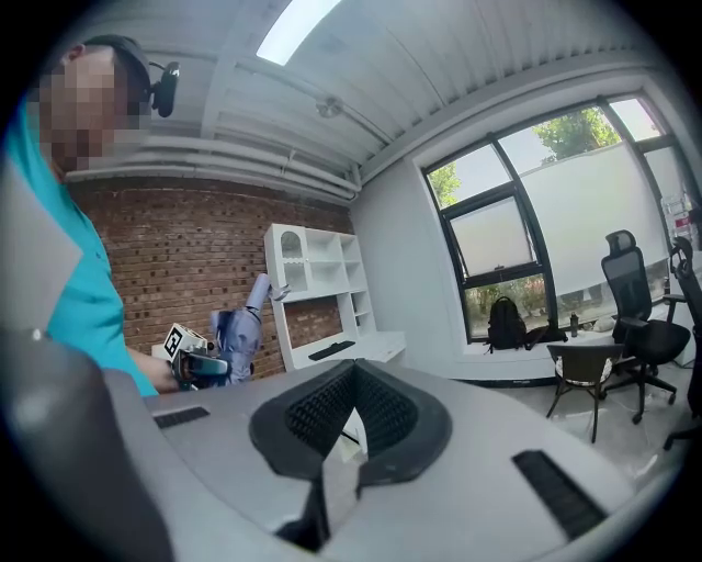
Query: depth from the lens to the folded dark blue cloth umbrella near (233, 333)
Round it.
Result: Close to 27 cm.
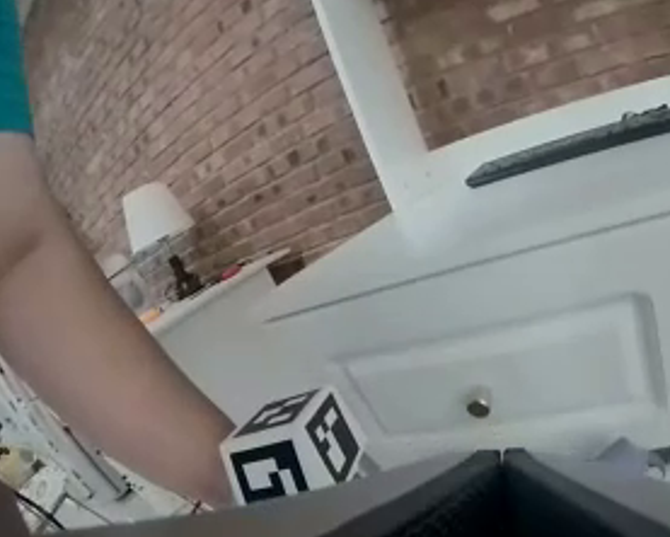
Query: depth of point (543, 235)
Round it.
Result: Close to 19 cm.
